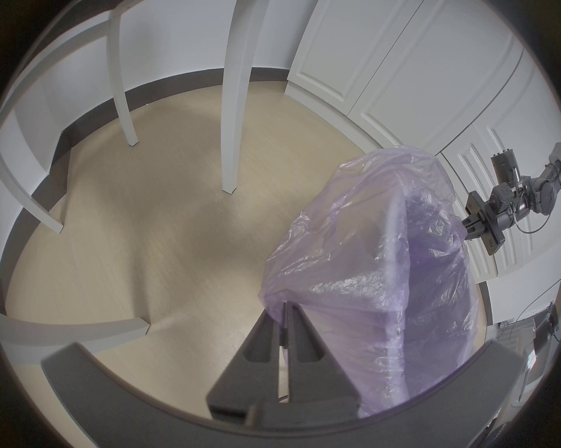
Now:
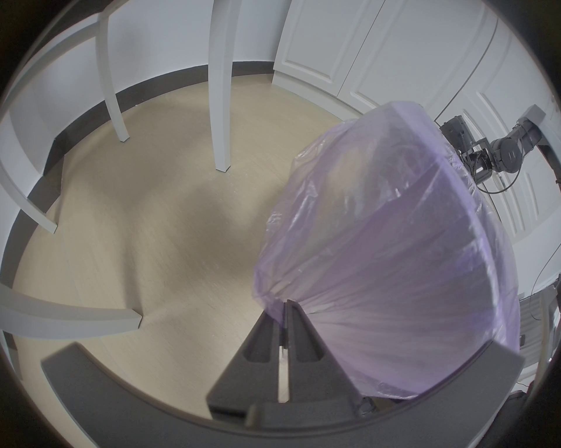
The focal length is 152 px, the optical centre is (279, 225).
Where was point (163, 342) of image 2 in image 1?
[167, 347]
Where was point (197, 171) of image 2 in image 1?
[204, 190]
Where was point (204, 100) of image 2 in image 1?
[216, 108]
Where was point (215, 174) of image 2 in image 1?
[221, 195]
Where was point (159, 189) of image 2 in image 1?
[167, 205]
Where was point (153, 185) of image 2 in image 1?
[161, 200]
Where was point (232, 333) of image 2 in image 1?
[229, 344]
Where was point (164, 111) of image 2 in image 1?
[175, 115]
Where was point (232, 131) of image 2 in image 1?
[240, 147]
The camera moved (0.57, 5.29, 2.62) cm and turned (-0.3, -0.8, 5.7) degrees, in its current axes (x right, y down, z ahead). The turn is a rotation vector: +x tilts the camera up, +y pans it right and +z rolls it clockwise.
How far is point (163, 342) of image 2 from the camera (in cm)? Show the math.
Match in image 1: (167, 347)
Lens distortion: too large to triangulate
Depth: about 15.4 cm
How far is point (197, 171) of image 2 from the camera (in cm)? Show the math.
Match in image 1: (204, 190)
Lens distortion: too large to triangulate
Depth: about 29.2 cm
